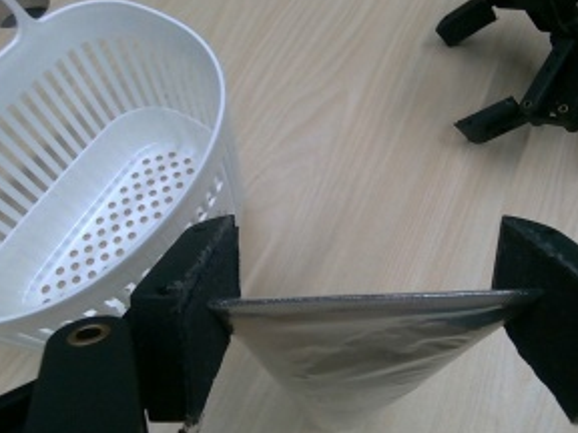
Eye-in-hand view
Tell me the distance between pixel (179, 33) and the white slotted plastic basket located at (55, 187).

11.4 cm

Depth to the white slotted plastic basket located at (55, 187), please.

25.3 cm

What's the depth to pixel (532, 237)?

8.3 cm

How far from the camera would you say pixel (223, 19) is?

36.0 cm

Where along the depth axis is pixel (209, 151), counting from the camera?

17.2 cm

